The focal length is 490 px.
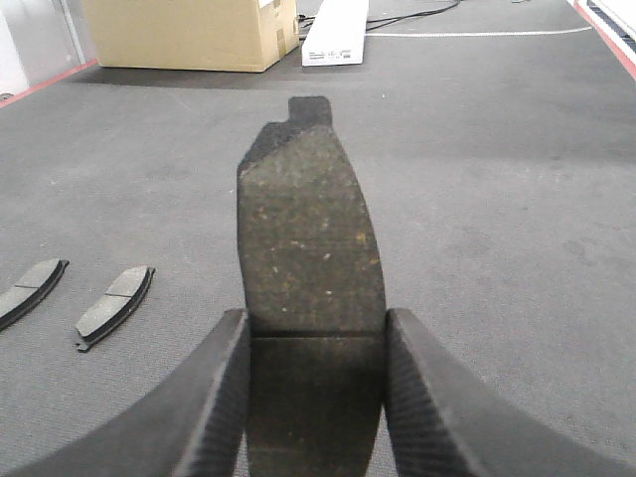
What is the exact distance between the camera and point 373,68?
1.11 metres

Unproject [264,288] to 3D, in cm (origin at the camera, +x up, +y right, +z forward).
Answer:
(-1.6, -1.2, 11.9)

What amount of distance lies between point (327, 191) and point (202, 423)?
0.06 metres

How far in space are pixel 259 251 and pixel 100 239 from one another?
0.54 meters

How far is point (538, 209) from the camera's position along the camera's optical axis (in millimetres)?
586

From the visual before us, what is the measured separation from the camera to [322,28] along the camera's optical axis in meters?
1.26

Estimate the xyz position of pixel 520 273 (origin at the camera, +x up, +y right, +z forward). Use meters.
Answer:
(-0.051, 0.204, 0.493)

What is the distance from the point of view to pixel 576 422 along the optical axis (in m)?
0.35

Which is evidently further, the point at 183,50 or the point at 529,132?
the point at 183,50

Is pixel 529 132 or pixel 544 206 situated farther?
pixel 529 132

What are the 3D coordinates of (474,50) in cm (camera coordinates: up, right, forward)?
(41.0, 37.7, 117.6)

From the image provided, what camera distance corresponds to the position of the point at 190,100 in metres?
1.01

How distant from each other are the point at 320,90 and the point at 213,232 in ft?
1.66

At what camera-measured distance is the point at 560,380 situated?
38.6 cm

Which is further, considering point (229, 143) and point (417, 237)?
point (229, 143)

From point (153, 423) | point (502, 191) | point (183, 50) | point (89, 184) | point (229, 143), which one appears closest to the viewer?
point (153, 423)

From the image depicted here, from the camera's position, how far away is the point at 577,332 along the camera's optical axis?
0.42 metres

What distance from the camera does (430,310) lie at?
0.46 metres

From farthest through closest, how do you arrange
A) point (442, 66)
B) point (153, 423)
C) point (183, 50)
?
point (183, 50) → point (442, 66) → point (153, 423)

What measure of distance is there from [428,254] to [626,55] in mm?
845

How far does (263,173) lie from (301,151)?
0.035ft

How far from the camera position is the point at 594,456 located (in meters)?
0.07

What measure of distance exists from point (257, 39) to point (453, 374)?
1.11 metres
